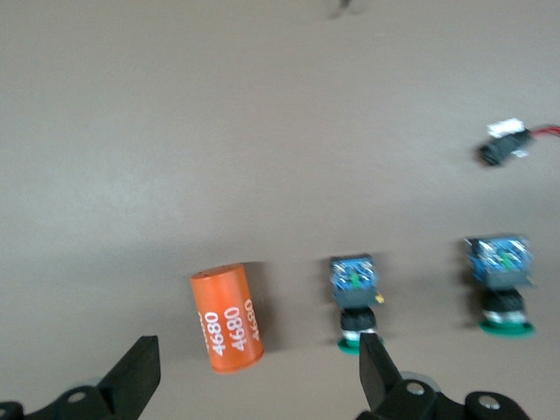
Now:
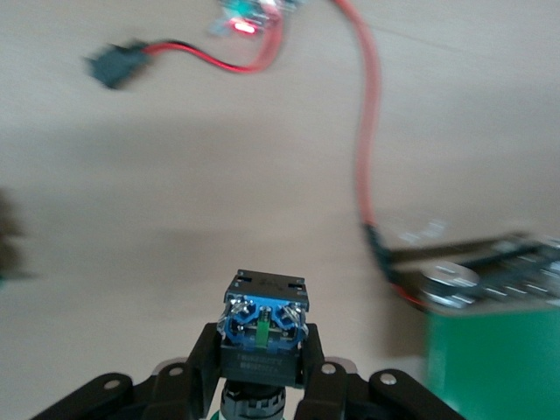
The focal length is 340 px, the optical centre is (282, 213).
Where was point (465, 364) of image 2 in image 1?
out of view
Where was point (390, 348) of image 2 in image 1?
out of view
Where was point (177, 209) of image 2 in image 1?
[536, 268]
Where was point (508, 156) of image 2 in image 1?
out of view
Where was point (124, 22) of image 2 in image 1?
[505, 116]
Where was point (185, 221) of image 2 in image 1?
[543, 280]
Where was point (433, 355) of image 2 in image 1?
out of view
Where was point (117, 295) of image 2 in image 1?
[469, 357]
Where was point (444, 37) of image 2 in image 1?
out of view
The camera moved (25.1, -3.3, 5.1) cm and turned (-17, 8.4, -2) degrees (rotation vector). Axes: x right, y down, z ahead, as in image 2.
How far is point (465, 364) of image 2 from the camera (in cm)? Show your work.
Same point in image 1: out of view, so can't triangulate
Depth ≈ 24.3 cm
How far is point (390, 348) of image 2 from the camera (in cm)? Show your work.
Same point in image 1: out of view, so can't triangulate
Depth ≈ 31.9 cm
